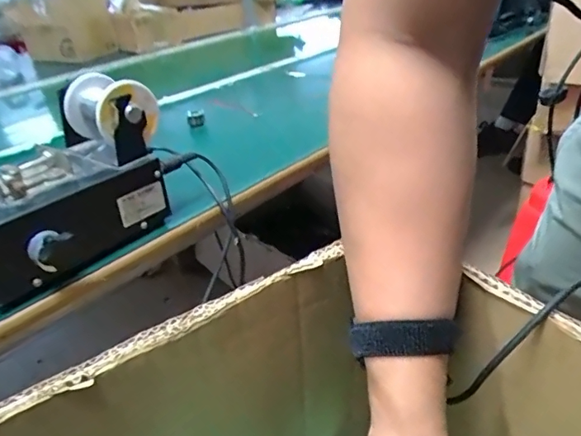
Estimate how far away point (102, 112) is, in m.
0.431
